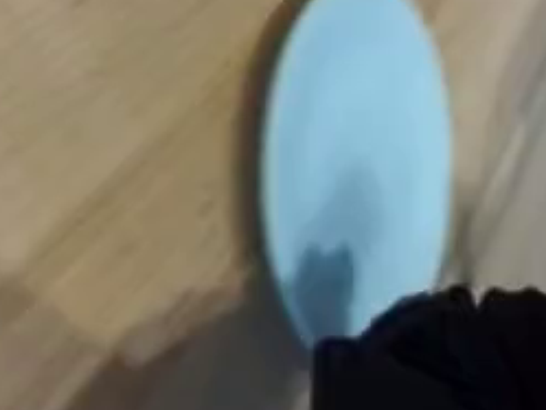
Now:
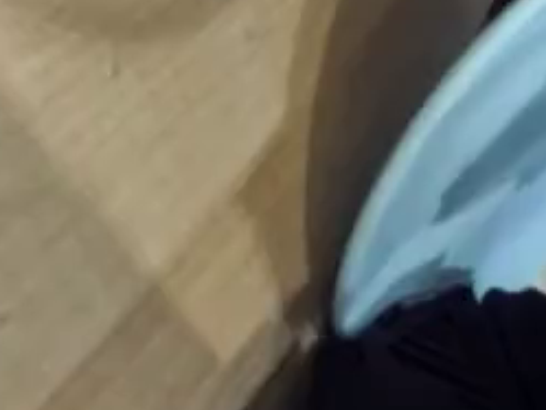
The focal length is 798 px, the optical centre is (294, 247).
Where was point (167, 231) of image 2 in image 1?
[26, 227]
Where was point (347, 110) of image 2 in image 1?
[222, 130]
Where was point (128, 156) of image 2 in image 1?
out of view
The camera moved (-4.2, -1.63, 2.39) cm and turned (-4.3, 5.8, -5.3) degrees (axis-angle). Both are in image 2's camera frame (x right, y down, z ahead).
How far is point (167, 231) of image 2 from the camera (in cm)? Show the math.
Match in image 1: (26, 227)
Lens distortion: small
Without the rotation = (26, 227) rotated by (4.3, -5.8, 5.3) degrees = (-63, 135)
Disparity in x = -63 - 167 = -230 px
Pixels from centre = -63 - 294 = -357 px
Depth = (focal length * move right - pixels from centre * move ahead) / disparity = (798 * (-4.2) - (-357) * 2.39) / (-230) = (-3351.6 - (-853.23)) / (-230) = -2498.37 / (-230) = 10.9 cm
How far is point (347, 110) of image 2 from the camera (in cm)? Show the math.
Match in image 1: (222, 130)
Lens distortion: small
Without the rotation = (222, 130) rotated by (4.3, -5.8, 5.3) degrees = (152, 56)
Disparity in x = 152 - 347 = -195 px
Pixels from centre = 152 - 294 = -142 px
Depth = (focal length * move right - pixels from centre * move ahead) / disparity = (798 * (-4.2) - (-142) * 2.39) / (-195) = (-3351.6 - (-339.38)) / (-195) = -3012.22 / (-195) = 15.4 cm
